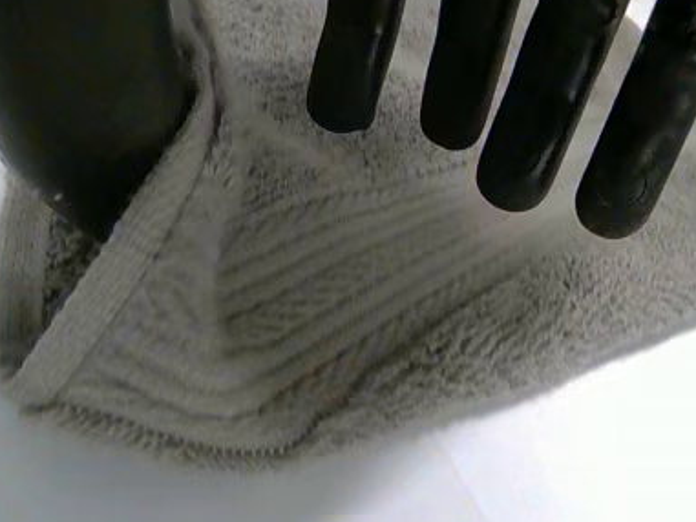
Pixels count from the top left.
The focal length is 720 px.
Prompt: Give me the range from the camera to pixel (603, 378).
Response: 18.9cm

Prompt: From the camera, how far is pixel (561, 502)?
Response: 15.5cm

Prompt: How far from the camera would you say pixel (547, 510) is?
Response: 15.2cm

Prompt: Give me the range from the camera to pixel (580, 433).
Response: 17.2cm

Prompt: How far is pixel (450, 504) from pixel (561, 502)?
Response: 3.1cm

Prompt: distance camera pixel (428, 510)
Response: 13.7cm

Prompt: How distant is pixel (388, 484) from pixel (603, 378)?
Response: 8.1cm

